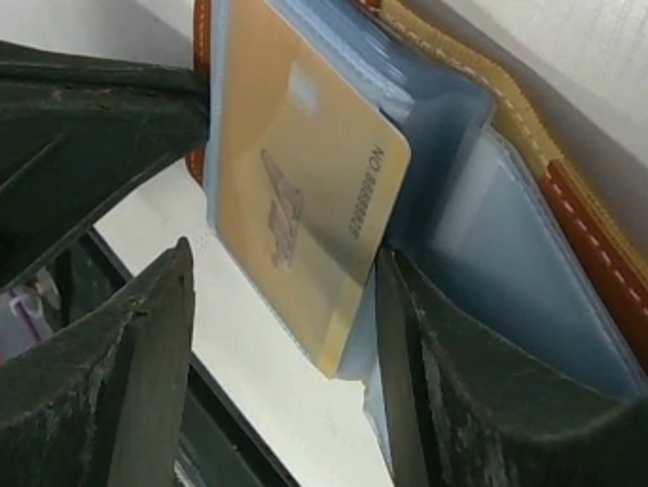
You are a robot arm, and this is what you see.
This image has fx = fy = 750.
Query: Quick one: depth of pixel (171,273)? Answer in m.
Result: 0.13m.
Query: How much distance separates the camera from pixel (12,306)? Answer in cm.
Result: 55cm.
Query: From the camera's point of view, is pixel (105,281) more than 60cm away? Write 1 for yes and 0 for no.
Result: 0
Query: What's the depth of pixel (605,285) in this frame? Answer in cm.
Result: 11cm.
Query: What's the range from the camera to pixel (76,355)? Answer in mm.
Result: 92mm.
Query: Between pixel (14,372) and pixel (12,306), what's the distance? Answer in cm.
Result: 50cm.
